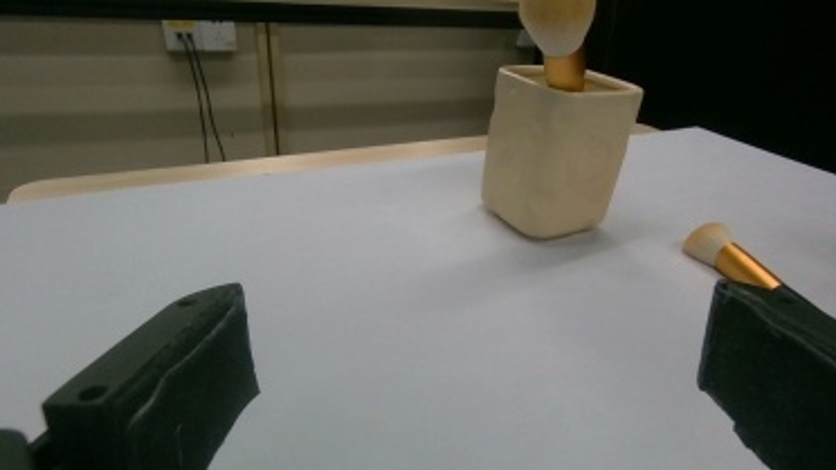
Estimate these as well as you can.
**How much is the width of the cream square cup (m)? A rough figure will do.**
Just about 0.09 meters.

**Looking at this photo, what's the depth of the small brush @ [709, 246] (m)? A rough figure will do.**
I'd say 0.35 meters.

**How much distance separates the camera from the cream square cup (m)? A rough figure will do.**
0.32 meters or so.

